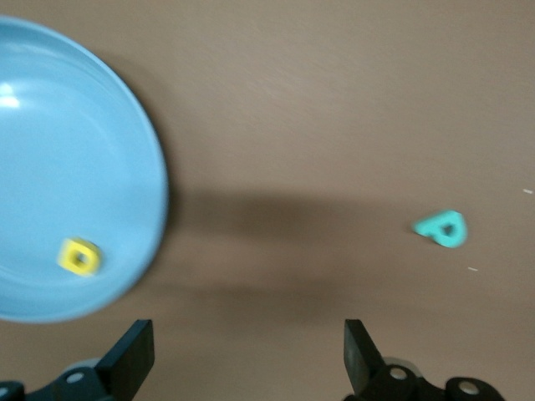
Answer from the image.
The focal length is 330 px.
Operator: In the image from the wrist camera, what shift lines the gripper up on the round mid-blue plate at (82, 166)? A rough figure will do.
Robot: The in-plane displacement between the gripper axis and the round mid-blue plate amounts to 122mm left and 83mm up.
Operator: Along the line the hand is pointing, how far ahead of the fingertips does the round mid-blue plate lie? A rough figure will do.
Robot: The forward distance from the fingertips along the approach axis to the round mid-blue plate is 70mm.
